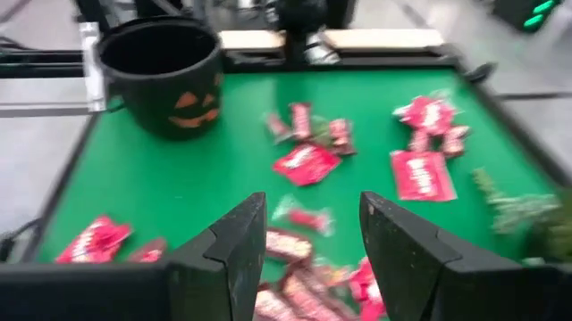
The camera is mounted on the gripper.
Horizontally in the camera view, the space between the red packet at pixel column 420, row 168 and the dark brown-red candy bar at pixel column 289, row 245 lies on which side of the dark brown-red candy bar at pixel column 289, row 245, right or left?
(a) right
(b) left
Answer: a
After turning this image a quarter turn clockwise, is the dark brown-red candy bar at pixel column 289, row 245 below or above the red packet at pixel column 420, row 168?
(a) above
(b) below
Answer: a
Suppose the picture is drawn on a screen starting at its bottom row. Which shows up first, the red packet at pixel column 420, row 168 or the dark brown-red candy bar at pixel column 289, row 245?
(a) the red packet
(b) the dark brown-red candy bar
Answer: b
